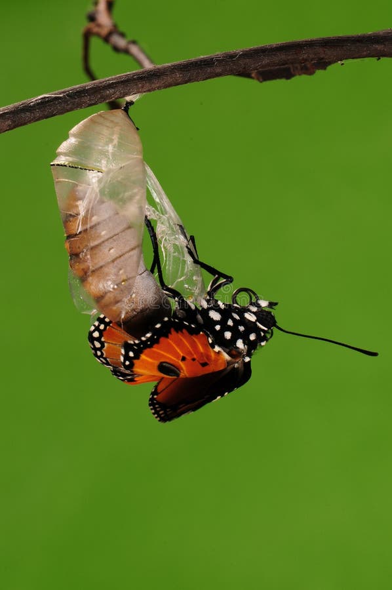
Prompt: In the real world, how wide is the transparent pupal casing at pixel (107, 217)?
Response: 0.3 inches

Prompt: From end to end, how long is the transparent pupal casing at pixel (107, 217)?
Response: 0.8 inches

